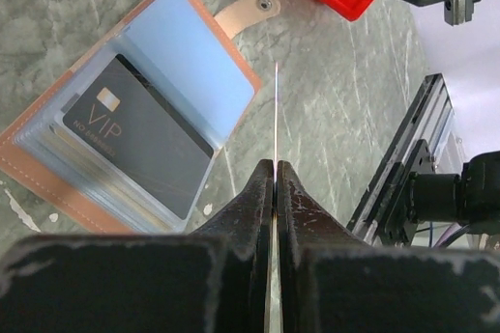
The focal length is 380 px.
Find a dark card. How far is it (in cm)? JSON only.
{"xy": [120, 117], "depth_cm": 19.5}
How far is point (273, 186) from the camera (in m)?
0.111
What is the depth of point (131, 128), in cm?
19.9
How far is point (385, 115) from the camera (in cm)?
49.5
